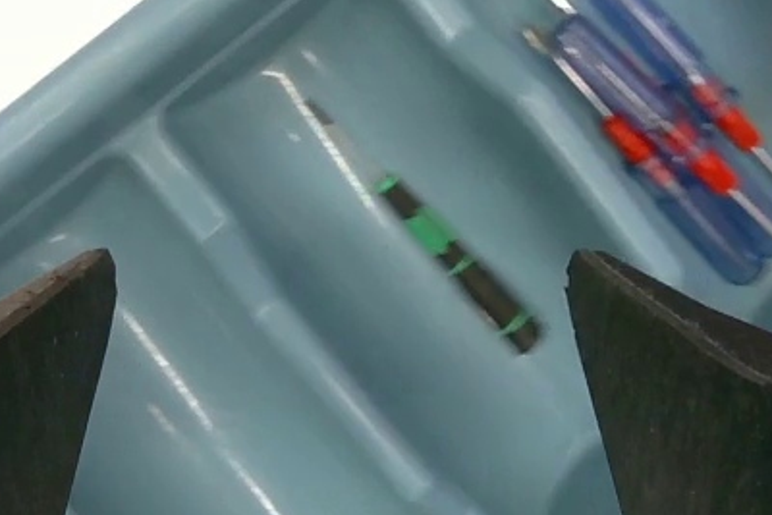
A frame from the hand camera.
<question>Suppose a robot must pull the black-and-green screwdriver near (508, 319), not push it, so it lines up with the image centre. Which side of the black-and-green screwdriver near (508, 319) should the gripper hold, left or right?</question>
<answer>left</answer>
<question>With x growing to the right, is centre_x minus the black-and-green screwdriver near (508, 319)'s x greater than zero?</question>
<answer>no</answer>
